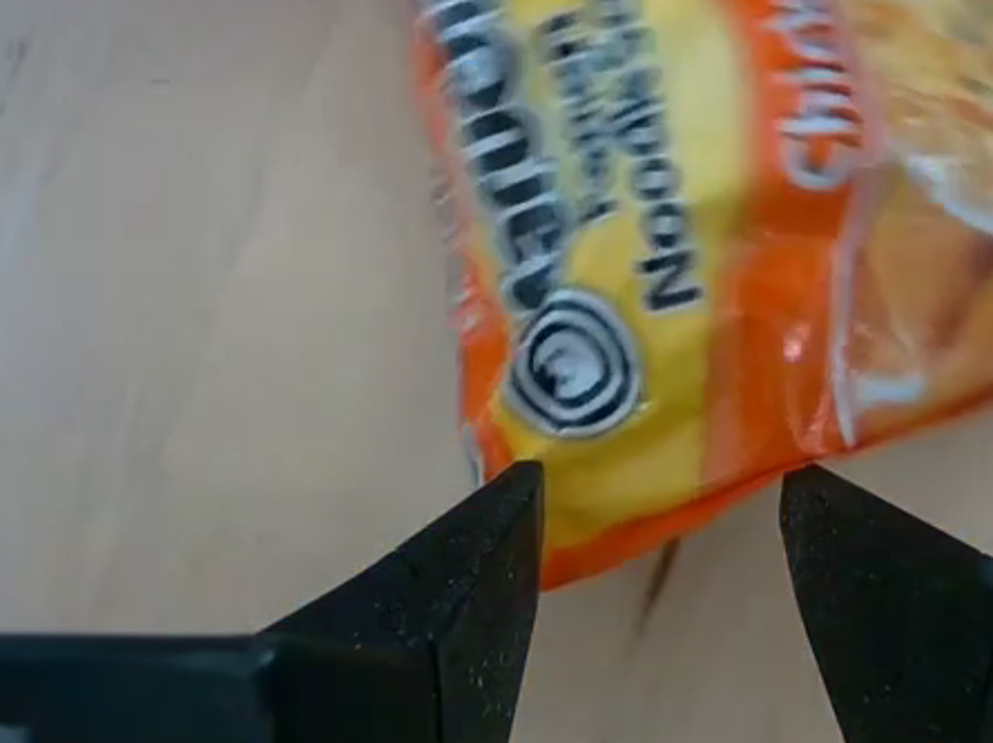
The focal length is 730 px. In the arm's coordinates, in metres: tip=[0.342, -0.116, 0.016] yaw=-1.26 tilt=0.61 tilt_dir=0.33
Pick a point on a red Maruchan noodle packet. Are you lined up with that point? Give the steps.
Red Maruchan noodle packet: at (806, 235)
Where the gripper would land if lowered vertically: (656, 493)
Error right in the picture: about 0.026 m
Error up in the picture: about 0.041 m
Picture right, in the arm's axes = (cos(yaw), sin(yaw)) = (cos(-1.26), sin(-1.26)) = (0.306, -0.952)
Picture up, in the arm's axes = (-sin(yaw), cos(yaw)) = (0.952, 0.306)
Move = error right * picture right + error up * picture up = 0.026 * (0.306, -0.952) + 0.041 * (0.952, 0.306) = (0.047, -0.012) m
New position = tip + move = (0.342, -0.116) + (0.047, -0.012) = (0.389, -0.128) m
Length of the move = sqrt(0.047^2 + (-0.012)^2) = 0.049 m
Lined up (within 0.02 m)? 0.049 >= 0.02, so no
